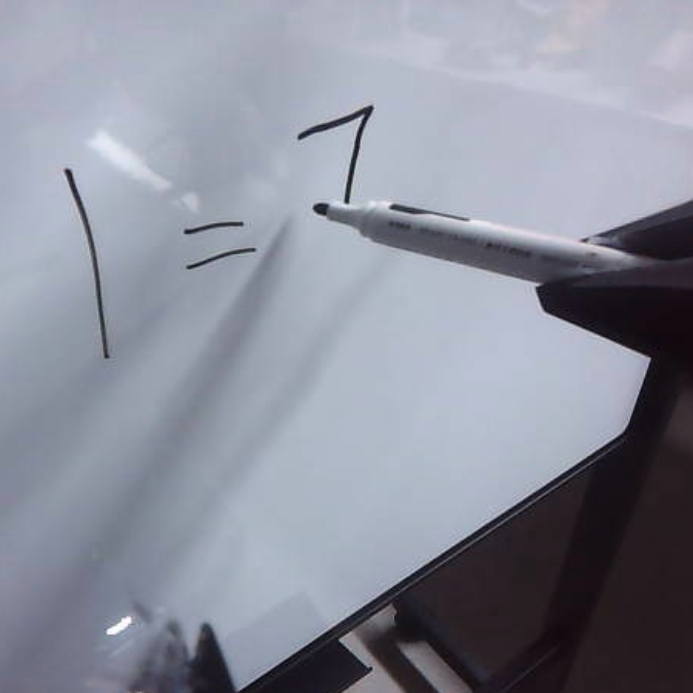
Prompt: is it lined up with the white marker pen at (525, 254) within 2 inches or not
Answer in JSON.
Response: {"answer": false}

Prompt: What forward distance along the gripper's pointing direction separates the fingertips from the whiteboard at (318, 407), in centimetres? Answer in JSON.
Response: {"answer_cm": 23}

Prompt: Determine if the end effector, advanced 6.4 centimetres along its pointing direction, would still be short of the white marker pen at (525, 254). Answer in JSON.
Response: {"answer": true}

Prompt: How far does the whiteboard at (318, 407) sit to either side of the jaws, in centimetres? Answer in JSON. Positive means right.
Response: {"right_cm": 4}

